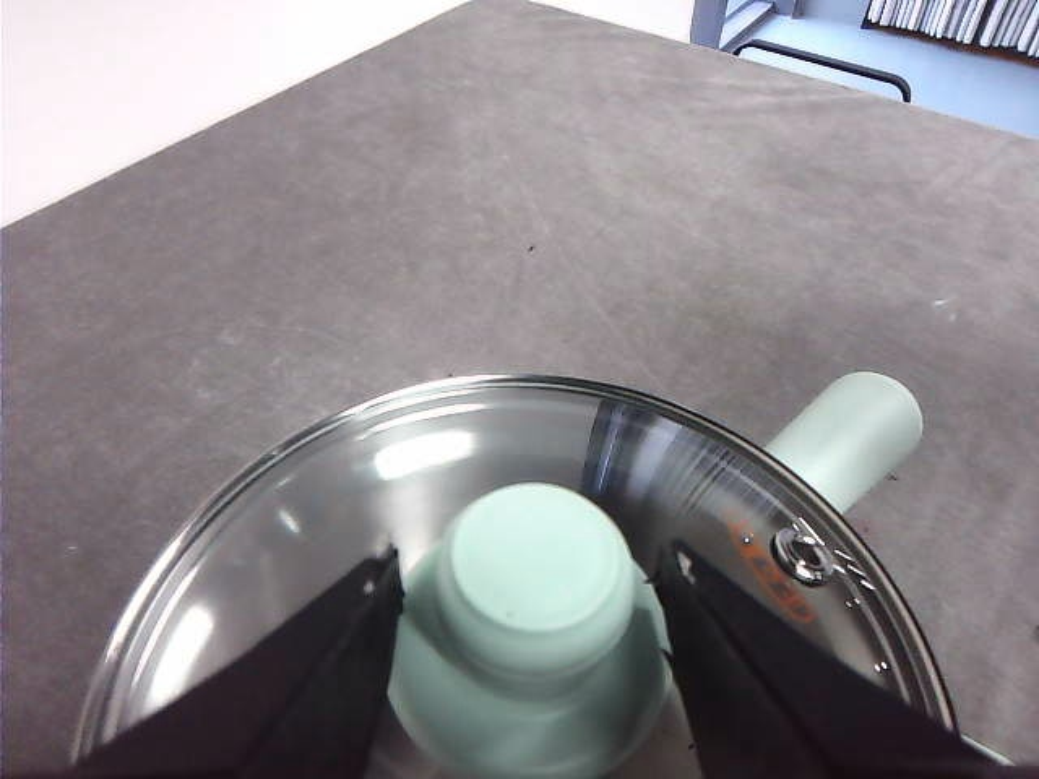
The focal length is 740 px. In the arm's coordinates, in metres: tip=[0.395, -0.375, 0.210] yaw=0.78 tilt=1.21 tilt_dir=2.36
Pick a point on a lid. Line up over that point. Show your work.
Lid: at (380, 474)
Where the gripper would land: (537, 567)
Error right in the picture ≈ -0.038 m
Error up in the picture ≈ 0.046 m
Picture right, in the arm's axes = (cos(yaw), sin(yaw)) = (cos(0.78), sin(0.78)) = (0.711, 0.703)
Picture up, in the arm's axes = (-sin(yaw), cos(yaw)) = (-0.703, 0.711)
Move = error right × picture right + error up × picture up = -0.038 × (0.711, 0.703) + 0.046 × (-0.703, 0.711) = (-0.059, 0.006) m
New position = tip + move = (0.395, -0.375) + (-0.059, 0.006) = (0.336, -0.369) m
Length of the move = √((-0.059)² + 0.006²) = 0.059 m
Lined up before the move (within 0.02 m)? 0.059 ≥ 0.02, so no
